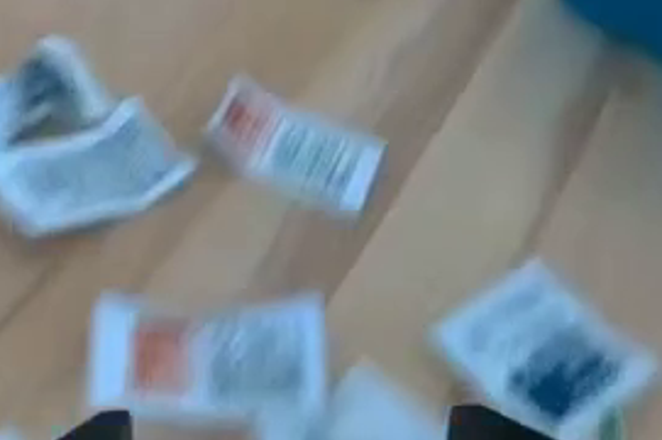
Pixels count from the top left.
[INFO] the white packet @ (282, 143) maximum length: 5.5cm
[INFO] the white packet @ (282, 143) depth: 26.0cm
